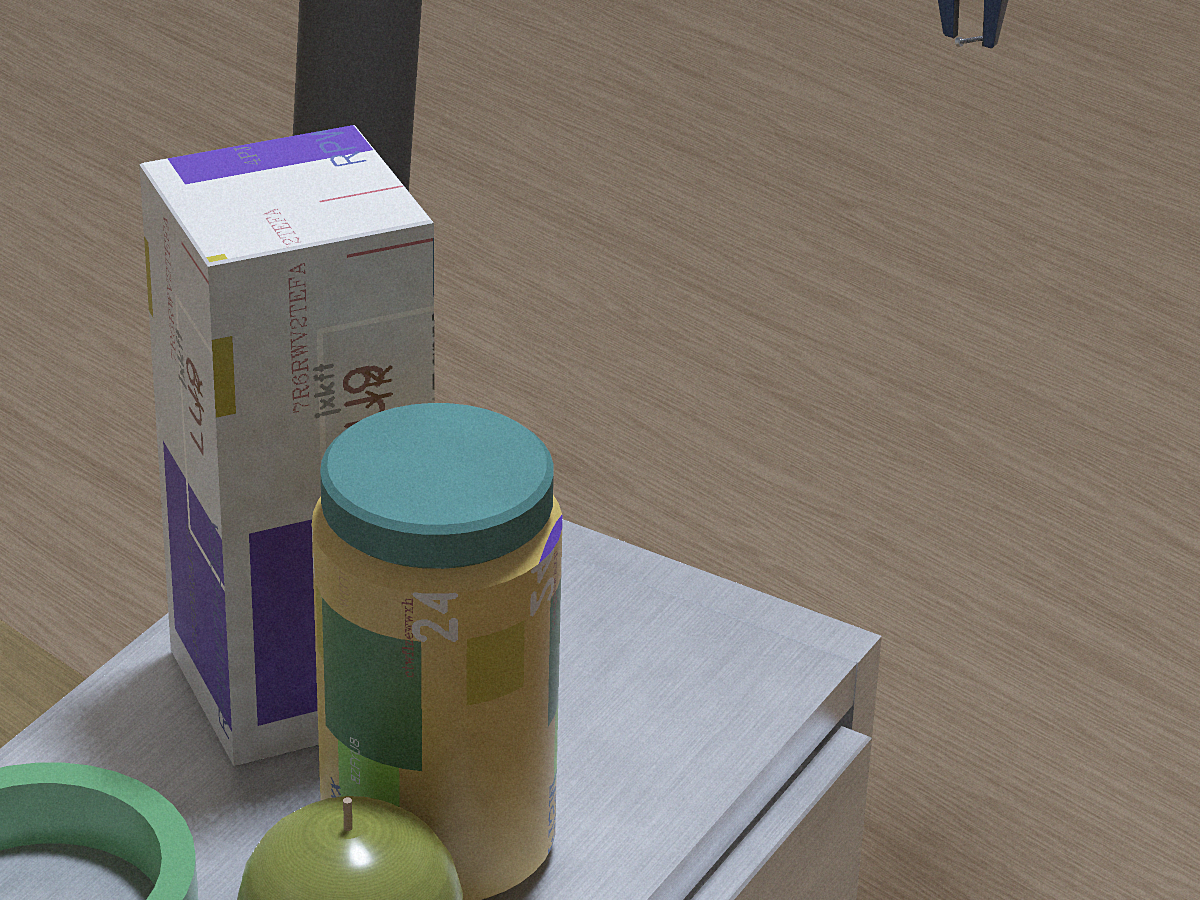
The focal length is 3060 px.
<question>Which is the more distant of point (1168, 450) and the box located at (263, 392)? Reply in plain English.</question>
<answer>Point (1168, 450) is the farther one.</answer>
<question>Straight-line distance, the box located at (263, 392) to the jar located at (442, 631)? Reply in plain English.</question>
<answer>Straight line: 9.9 cm.</answer>
<question>Going by depth from the camera, is point (467, 278) the nearer one relative to point (404, 483)? Reply YES or NO.</question>
<answer>NO</answer>
<question>For this image, determine the depth of the jar located at (442, 631). Reply in plain English.</question>
<answer>About 85.9 cm from the camera.</answer>
<question>Point (863, 579) — depth? Reply in plain English.</question>
<answer>Approximately 356.8 cm.</answer>
<question>checking depth order, point (856, 614) or point (829, 668) nearer the camera? Reply in plain English.</question>
<answer>Point (829, 668).</answer>
<question>If you measured straight from point (1168, 450) to point (856, 614) with a ruler, what would you get? Reply in plain English.</question>
<answer>Around 54.8 cm.</answer>
<question>Can you tell how far point (515, 768) is from the camera? Reply in plain English.</question>
<answer>That's 89.8 cm.</answer>
